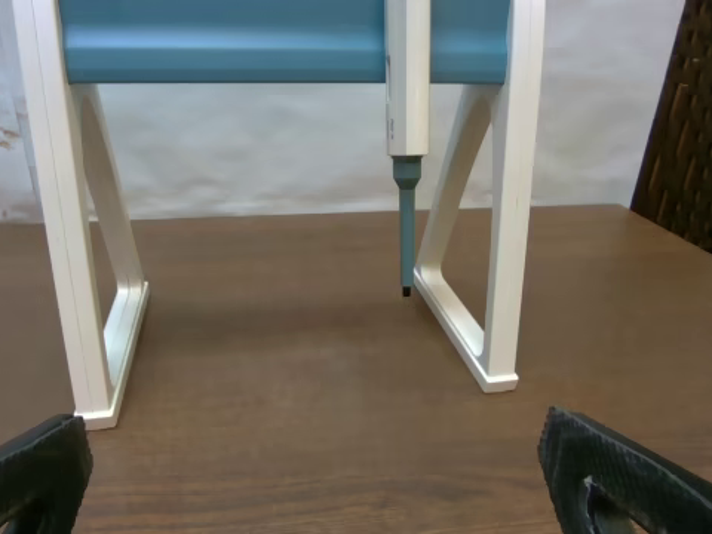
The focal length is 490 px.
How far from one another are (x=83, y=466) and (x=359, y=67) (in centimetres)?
26.9

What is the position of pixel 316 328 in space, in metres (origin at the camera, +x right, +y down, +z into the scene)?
(-0.035, 0.054, 0.425)

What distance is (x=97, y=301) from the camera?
0.948ft

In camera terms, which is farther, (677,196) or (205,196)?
(677,196)

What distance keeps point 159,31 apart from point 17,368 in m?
0.273

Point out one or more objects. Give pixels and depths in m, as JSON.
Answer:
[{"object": "pipette", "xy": [405, 149], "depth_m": 0.280}]

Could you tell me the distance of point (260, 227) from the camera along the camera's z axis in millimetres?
595

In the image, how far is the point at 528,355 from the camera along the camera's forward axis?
1.361 feet

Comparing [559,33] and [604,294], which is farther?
[559,33]

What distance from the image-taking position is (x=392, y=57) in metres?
0.285

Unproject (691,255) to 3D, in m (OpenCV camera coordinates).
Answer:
(0.393, -0.013, 0.600)

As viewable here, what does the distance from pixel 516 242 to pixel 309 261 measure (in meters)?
0.239

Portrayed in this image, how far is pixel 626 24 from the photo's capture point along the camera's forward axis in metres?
0.639

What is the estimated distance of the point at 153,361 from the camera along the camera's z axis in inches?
14.63

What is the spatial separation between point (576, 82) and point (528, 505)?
1.834 feet

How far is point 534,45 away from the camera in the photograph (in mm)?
318

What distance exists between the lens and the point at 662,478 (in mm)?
72

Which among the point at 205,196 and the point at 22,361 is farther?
the point at 205,196
